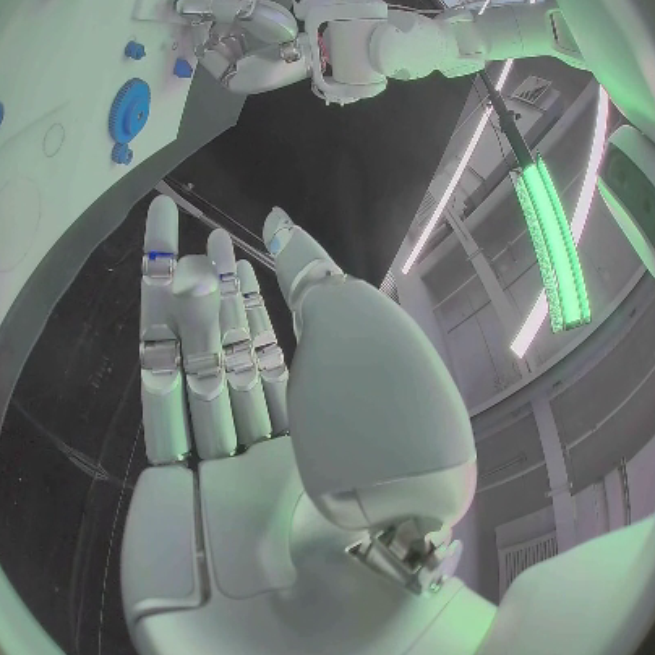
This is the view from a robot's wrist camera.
- Which one's further back, the point at column 200, row 159 or the point at column 128, row 441?
- The point at column 200, row 159
- Which object has the greater depth, the point at column 224, row 205 or the point at column 464, row 320?
- The point at column 464, row 320
- From where this photo was taken, how far away is the point at column 436, row 143? I need it in centimeters.
- Roughly 114.3 cm
- how far away is the point at column 273, row 190 from the camera in this shot
I need it in centimeters.
- Roughly 100.5 cm
- Give me the range from the camera to the point at column 470, row 336. I need it in centimeters.
- Roughly 239.1 cm
- how far between the point at column 224, row 205 and the point at column 470, row 336
I need it in centimeters.
- Roughly 276.7 cm
